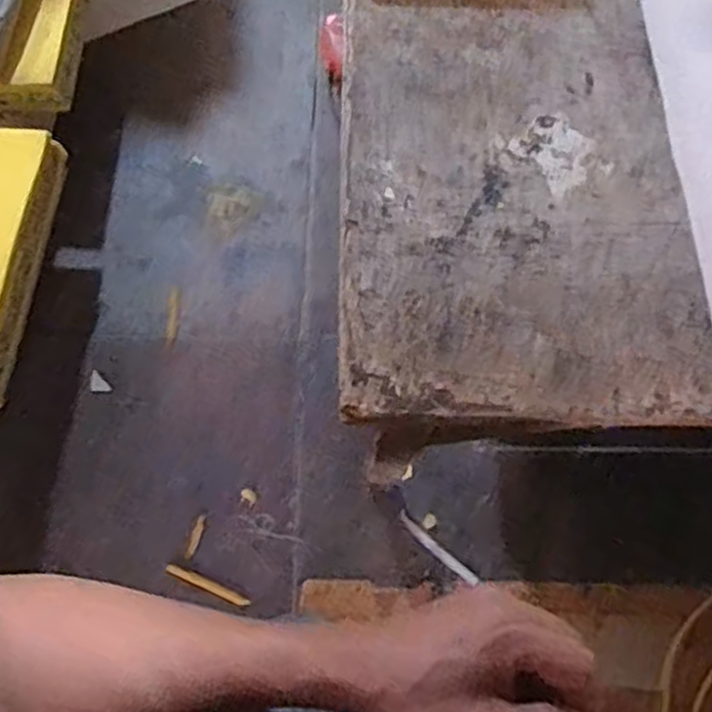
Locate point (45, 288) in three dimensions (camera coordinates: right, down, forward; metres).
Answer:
(-0.663, -0.151, 1.523)

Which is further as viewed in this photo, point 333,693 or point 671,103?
point 671,103

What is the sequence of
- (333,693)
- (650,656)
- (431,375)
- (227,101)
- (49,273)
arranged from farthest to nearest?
(227,101) > (49,273) > (650,656) > (431,375) > (333,693)

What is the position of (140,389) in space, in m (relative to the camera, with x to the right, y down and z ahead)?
(-0.436, 0.058, 1.471)

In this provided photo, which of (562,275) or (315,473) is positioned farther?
(315,473)

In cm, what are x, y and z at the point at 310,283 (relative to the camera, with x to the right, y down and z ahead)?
(-9.7, -16.5, 153.2)

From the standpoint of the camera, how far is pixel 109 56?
1572mm

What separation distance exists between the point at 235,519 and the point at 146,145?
0.880m

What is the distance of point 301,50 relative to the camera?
5.539ft

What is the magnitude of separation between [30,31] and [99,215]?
0.443 metres

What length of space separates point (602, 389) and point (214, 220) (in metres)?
1.077

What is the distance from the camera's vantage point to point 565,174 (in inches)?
32.61

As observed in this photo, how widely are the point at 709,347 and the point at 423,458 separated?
71.1 centimetres

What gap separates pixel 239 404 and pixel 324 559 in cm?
33.7

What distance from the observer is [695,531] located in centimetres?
135.1

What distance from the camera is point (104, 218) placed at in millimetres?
1662

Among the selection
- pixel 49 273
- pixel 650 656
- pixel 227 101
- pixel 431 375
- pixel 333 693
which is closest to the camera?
pixel 333 693

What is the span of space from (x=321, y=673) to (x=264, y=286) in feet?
3.965

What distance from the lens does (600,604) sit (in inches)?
54.60

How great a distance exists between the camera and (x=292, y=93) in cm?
166.7

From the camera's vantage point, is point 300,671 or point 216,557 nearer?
point 300,671

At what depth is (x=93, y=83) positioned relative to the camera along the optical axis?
1560 millimetres

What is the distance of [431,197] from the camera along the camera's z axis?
0.814 metres
